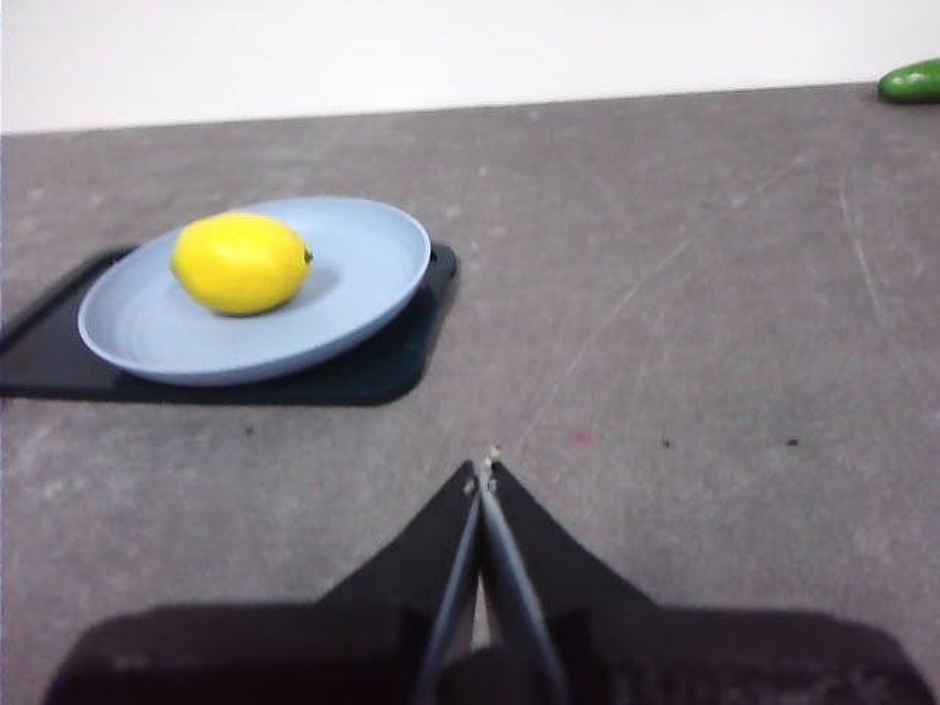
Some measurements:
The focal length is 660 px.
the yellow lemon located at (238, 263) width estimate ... 7.4 cm
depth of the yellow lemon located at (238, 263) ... 36.2 cm
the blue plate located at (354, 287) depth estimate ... 40.6 cm
